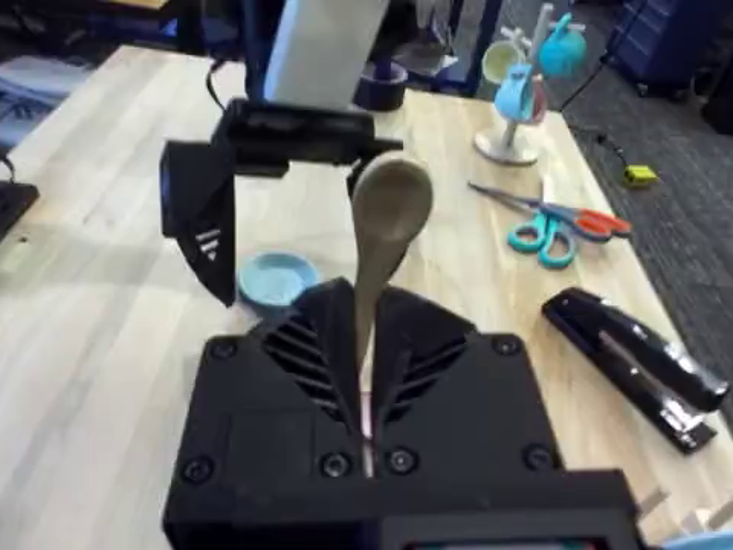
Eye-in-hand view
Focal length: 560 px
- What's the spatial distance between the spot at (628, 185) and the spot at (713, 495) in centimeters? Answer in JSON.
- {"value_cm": 245.4}
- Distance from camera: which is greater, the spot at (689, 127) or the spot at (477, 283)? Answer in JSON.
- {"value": "spot at (689, 127)"}
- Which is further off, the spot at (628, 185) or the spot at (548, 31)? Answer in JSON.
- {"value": "spot at (628, 185)"}
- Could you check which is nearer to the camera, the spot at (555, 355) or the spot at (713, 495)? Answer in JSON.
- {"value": "spot at (713, 495)"}
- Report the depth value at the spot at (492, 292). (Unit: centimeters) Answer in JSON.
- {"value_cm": 59.6}
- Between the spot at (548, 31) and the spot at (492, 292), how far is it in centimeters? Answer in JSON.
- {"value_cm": 38.7}
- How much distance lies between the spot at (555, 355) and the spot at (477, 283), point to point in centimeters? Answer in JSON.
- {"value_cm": 11.2}
